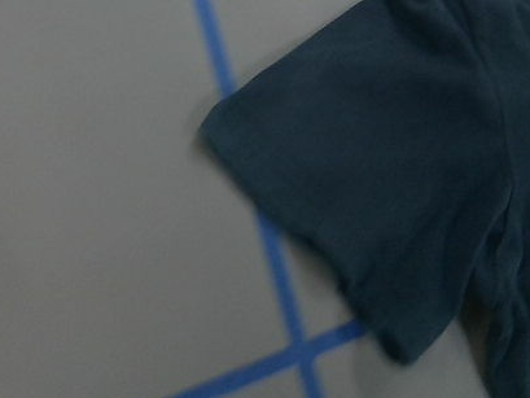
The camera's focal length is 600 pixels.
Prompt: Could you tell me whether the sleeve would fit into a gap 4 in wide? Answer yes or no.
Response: No

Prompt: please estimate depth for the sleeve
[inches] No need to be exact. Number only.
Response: 14

